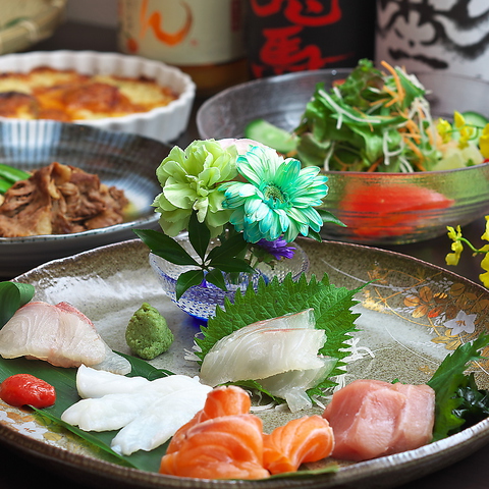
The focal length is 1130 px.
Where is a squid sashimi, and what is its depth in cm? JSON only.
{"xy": [134, 406], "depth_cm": 50.1}
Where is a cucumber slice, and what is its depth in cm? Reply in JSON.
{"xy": [271, 136], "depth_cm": 78.8}
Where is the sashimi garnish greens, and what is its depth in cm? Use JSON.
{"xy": [283, 305], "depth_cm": 55.7}
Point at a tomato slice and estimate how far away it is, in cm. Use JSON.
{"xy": [389, 208], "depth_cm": 66.1}
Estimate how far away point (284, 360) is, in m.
0.522
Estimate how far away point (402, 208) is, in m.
0.662
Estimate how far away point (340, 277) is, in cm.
61.9
